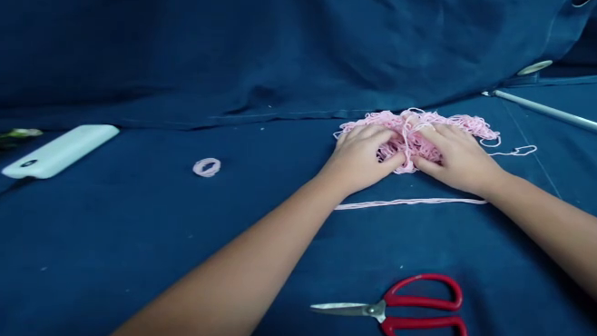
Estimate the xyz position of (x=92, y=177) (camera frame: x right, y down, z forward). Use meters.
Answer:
(-0.286, 0.010, 0.556)

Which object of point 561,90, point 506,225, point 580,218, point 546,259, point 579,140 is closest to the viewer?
point 580,218

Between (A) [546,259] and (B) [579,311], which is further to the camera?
(A) [546,259]

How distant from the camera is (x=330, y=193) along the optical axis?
14.43 inches

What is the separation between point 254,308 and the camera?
0.301m

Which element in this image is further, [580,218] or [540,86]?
[540,86]

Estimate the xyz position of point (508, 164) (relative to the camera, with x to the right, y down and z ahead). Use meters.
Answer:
(0.306, 0.001, 0.358)

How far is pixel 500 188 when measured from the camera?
28.9cm

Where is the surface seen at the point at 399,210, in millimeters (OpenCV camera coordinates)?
(130, 76, 366)

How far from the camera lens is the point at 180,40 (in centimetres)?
54.4

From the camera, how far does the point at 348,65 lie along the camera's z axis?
1.559 ft

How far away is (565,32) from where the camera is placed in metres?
0.334

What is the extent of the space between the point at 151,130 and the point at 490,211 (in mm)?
631

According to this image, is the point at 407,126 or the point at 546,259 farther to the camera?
the point at 407,126

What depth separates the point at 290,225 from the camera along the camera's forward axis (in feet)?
1.121

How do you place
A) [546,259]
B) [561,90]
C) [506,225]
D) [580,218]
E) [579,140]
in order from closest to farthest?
[580,218], [546,259], [506,225], [579,140], [561,90]

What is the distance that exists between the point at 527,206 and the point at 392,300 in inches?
7.38

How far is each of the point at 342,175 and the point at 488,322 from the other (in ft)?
0.800

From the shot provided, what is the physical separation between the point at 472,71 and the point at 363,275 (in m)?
0.432

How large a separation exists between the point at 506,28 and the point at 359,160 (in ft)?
1.202

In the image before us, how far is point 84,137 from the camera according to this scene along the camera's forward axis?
645 millimetres

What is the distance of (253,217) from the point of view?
448 millimetres

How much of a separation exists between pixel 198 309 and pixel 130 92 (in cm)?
56.3
